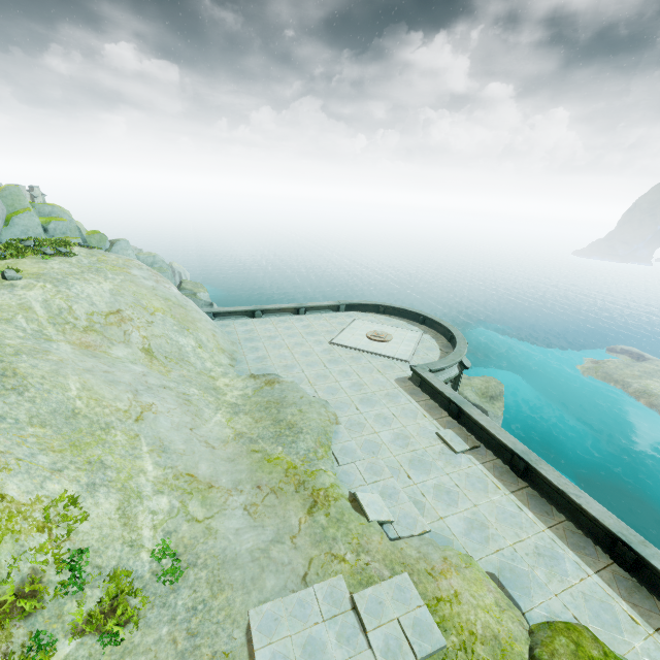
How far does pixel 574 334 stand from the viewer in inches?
3059

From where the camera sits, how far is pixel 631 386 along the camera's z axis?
41000 mm

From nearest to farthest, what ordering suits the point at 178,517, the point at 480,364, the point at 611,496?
the point at 178,517, the point at 611,496, the point at 480,364

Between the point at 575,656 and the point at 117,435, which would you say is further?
the point at 117,435

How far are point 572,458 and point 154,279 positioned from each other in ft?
139

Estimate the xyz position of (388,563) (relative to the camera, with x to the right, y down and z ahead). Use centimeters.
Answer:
(159, 636, 898)

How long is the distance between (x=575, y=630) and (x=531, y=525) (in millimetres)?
3657

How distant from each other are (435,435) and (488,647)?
7938mm

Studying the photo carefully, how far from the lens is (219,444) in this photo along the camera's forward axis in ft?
40.9

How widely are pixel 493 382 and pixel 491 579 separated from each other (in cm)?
2683

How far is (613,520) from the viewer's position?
10445 millimetres

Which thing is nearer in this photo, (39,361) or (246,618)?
(246,618)

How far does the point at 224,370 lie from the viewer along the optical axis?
18.4 meters

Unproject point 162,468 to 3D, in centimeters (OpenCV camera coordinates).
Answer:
(-537, 445, 1058)

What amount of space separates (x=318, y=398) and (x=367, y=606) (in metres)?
9.50

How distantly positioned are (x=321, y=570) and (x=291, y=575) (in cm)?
79

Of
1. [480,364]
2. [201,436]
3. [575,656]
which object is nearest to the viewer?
[575,656]

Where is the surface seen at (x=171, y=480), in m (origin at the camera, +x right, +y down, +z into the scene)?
(-4.97, 4.71, 10.37)

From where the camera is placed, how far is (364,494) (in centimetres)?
1116

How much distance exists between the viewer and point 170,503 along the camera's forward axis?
383 inches

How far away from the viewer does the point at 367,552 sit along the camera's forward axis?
30.3 feet

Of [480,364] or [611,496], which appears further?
[480,364]

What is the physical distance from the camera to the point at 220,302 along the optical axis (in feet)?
248
